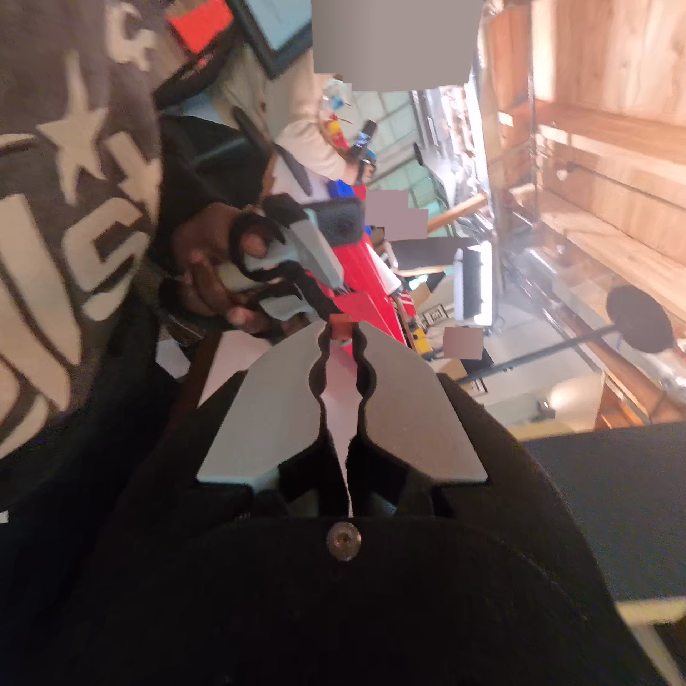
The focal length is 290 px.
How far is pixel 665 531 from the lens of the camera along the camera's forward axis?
50.8 centimetres

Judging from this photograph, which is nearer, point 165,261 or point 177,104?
point 165,261

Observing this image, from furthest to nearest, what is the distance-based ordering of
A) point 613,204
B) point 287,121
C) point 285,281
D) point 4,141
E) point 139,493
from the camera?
point 613,204, point 287,121, point 285,281, point 4,141, point 139,493

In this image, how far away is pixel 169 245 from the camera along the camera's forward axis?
24.0 cm

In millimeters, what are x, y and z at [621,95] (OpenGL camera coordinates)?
(2733, 2431, -2828)

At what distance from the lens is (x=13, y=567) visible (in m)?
0.14

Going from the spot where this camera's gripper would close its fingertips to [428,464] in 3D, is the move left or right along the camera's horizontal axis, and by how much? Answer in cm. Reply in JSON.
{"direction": "right", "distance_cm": 2.0}

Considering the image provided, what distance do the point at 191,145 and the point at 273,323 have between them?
0.94 meters

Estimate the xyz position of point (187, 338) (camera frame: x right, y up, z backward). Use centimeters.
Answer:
(-13.1, 0.4, -24.3)

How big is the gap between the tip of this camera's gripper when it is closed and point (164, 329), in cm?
19.5

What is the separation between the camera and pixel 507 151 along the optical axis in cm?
452.6

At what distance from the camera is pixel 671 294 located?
2825 millimetres

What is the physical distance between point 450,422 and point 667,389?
4.02 m

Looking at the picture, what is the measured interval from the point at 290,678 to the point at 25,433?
131mm

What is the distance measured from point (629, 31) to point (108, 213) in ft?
14.50

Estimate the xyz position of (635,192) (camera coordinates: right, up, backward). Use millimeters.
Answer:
(3168, 1633, -3114)

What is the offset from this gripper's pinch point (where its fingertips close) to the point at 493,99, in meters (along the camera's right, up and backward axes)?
(2.013, 3.233, -3.692)

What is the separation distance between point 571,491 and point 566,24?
4840mm

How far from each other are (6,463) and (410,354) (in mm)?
179

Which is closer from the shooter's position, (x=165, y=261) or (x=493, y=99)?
(x=165, y=261)

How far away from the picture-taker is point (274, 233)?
0.619 feet

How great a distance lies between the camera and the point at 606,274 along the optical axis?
359.1 cm

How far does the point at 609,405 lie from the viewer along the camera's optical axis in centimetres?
499.3

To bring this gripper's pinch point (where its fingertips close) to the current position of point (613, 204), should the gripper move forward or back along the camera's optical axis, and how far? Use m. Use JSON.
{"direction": "forward", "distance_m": 3.372}

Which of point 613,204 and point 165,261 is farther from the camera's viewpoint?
point 613,204

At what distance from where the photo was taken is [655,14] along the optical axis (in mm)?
2279

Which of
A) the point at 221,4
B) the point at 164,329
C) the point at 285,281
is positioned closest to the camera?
the point at 285,281
